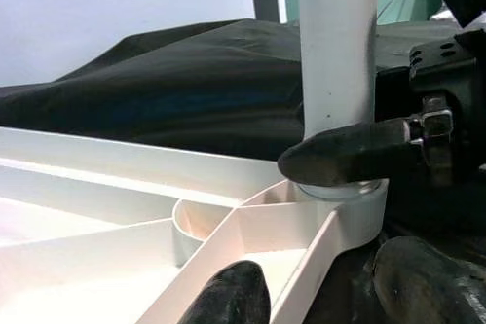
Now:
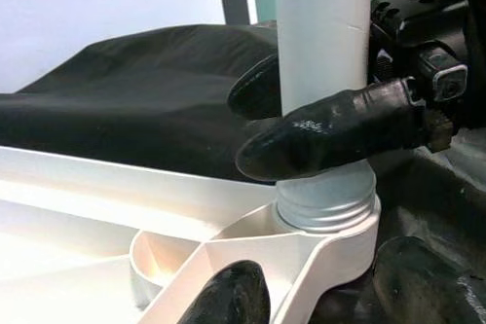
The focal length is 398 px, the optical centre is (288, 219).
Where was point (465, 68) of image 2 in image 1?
moved
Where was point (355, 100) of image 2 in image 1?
moved
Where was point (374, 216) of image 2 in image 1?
moved
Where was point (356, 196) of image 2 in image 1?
moved
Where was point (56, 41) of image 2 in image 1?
[93, 32]
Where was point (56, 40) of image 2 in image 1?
[94, 31]
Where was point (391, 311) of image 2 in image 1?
on the gripper
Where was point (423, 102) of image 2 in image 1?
moved
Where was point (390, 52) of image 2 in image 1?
moved
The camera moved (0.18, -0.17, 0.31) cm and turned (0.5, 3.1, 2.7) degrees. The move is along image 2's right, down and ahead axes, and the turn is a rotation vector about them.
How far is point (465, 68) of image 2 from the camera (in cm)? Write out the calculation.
Same point in image 1: it moved, so can't triangulate
Depth ~ 14.4 cm
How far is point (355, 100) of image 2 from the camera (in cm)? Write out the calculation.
Same point in image 1: it moved, so can't triangulate
Depth ~ 14.9 cm
